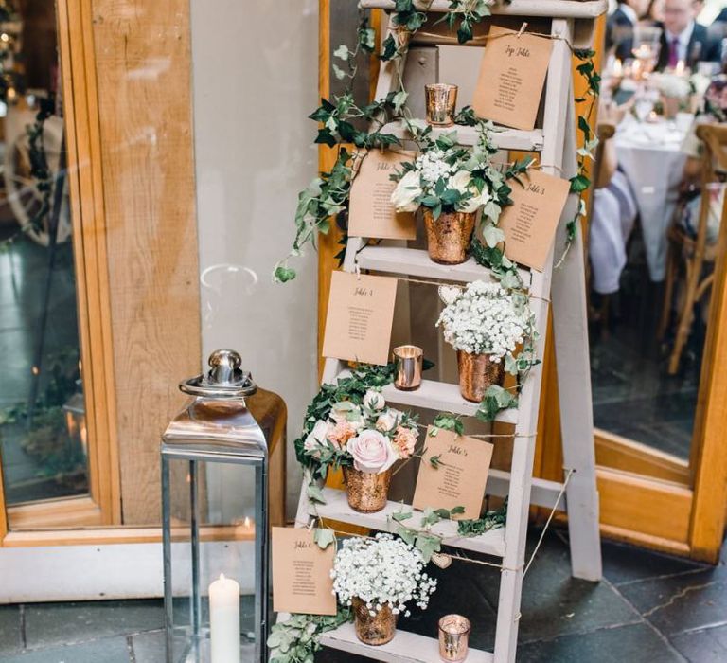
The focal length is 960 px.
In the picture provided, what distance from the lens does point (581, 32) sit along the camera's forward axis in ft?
6.29

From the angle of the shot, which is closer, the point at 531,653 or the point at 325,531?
the point at 325,531

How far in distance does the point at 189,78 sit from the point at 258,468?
1.00 meters

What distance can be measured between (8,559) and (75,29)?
137cm

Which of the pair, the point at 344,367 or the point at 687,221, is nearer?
the point at 344,367

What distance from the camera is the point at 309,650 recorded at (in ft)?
6.64

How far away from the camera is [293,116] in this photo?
242cm

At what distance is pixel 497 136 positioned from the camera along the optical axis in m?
1.87

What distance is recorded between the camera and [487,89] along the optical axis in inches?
74.8

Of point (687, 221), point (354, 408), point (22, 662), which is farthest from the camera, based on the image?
point (687, 221)

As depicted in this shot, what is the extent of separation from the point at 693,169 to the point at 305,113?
6.17ft

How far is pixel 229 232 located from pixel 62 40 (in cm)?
61

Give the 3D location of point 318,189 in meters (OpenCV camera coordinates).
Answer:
(-0.10, -0.30, 2.04)

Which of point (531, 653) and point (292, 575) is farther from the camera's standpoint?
point (531, 653)

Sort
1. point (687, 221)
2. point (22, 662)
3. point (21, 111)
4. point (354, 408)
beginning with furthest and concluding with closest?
point (21, 111)
point (687, 221)
point (22, 662)
point (354, 408)

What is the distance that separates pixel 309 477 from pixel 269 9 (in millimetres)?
1148

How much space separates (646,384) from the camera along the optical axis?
3.71 m

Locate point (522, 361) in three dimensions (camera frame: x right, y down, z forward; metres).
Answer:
(0.31, 0.06, 1.88)

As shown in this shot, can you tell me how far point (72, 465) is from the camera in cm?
271

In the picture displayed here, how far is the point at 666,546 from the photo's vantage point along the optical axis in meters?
2.89

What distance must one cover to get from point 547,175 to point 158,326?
1.15 metres

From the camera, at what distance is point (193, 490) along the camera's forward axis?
214cm

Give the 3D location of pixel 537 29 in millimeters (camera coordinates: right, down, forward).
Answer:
(346, -600, 1908)
